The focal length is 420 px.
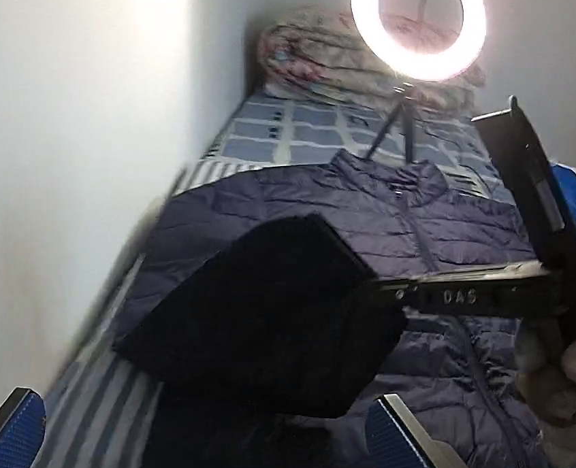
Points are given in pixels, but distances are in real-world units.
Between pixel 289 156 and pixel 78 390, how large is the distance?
0.67 m

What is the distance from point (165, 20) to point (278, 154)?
16.03 inches

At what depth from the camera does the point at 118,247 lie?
49.2 centimetres

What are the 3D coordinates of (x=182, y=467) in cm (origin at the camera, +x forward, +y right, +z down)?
(27.6, -7.4, 17.6)

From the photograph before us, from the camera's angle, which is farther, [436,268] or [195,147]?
[195,147]

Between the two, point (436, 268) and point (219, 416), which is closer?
point (219, 416)

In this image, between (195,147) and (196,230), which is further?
(195,147)

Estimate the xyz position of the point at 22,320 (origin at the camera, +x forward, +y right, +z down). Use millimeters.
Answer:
(298, -220, 70)

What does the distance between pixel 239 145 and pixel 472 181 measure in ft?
1.81

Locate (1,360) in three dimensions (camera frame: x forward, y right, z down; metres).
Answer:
(0.269, -0.225, 0.099)

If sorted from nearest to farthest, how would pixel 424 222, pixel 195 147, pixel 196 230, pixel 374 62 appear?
pixel 196 230
pixel 424 222
pixel 195 147
pixel 374 62

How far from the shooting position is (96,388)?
13.34 inches

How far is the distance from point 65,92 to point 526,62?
190.9cm

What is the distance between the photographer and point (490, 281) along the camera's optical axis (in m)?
0.19

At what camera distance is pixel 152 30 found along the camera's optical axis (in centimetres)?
51.0

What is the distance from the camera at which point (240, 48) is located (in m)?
1.13

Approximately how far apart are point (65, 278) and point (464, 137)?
1245mm

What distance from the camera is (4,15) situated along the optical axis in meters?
0.22

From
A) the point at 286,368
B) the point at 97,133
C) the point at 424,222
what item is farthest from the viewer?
the point at 424,222

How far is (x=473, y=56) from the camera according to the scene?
28.38 inches

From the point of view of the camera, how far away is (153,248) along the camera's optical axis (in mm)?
463

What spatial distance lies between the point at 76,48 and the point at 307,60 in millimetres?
1024

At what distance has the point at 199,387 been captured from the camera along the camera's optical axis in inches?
12.92
